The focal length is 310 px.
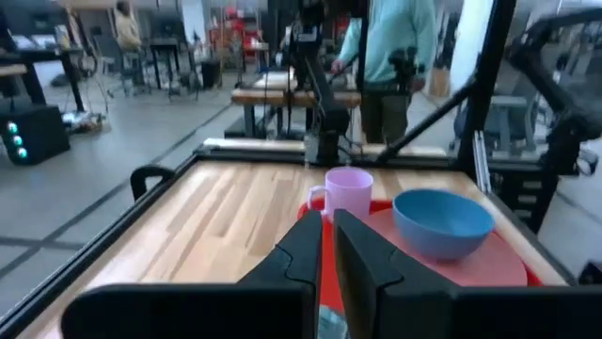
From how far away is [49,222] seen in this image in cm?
202.1

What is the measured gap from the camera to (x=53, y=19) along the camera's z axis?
3.188 meters

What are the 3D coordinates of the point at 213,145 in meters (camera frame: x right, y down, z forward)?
(-0.280, -0.085, 0.955)

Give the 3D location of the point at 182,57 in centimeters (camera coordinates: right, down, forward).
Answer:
(-191.1, -180.5, 477.0)

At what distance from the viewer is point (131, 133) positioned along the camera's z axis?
11.810 feet

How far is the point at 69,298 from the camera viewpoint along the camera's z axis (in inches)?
16.47

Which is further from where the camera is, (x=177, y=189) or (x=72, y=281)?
(x=177, y=189)

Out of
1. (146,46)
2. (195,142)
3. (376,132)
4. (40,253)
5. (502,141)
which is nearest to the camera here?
(40,253)

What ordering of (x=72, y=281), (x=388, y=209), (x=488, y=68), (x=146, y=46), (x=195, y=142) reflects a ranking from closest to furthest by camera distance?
(x=72, y=281) < (x=388, y=209) < (x=488, y=68) < (x=195, y=142) < (x=146, y=46)

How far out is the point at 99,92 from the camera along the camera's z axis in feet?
14.712

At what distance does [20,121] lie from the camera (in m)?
2.562

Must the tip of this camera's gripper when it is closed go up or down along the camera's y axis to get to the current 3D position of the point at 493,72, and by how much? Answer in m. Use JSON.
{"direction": "up", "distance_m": 0.276}

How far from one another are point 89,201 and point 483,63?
258.1 cm

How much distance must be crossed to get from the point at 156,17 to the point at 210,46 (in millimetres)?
830

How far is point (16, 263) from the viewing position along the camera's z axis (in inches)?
66.56

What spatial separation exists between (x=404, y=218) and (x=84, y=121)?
13.231 feet

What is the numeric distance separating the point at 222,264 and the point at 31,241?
2079 millimetres

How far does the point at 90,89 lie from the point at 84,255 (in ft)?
16.651

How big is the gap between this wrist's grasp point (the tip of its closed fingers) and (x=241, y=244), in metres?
0.455

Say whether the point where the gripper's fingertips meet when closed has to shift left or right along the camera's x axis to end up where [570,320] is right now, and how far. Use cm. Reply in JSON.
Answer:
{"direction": "right", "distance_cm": 2.2}

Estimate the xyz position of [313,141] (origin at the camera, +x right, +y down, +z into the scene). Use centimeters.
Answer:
(2.8, -8.5, 84.3)

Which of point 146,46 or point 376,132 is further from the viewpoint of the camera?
point 146,46

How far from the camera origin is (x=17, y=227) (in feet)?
6.472

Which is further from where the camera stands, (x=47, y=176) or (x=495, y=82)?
(x=47, y=176)

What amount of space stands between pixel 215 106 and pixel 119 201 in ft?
8.887

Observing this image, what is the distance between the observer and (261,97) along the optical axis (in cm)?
179.7

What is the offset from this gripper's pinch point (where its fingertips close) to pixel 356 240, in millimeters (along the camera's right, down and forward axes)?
(4, -1, -28)
